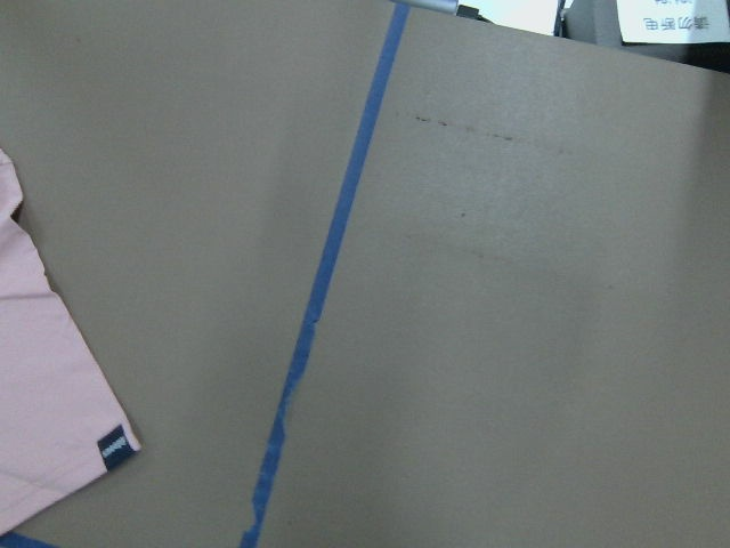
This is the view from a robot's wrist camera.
- est. distance the spot at pixel (462, 488) to the spot at pixel (262, 288) (inches): 7
- the spot at pixel (462, 488) depth (inches): 12
- farther item, the spot at pixel (454, 521) vs the spot at pixel (441, 40): spot at pixel (441, 40)
- estimated 3D distance, the spot at pixel (454, 521) to the spot at pixel (488, 383) (inches): 3
- the spot at pixel (262, 288) distance from viewpoint (inches): 13
- the spot at pixel (488, 383) distance from lens (inches): 13
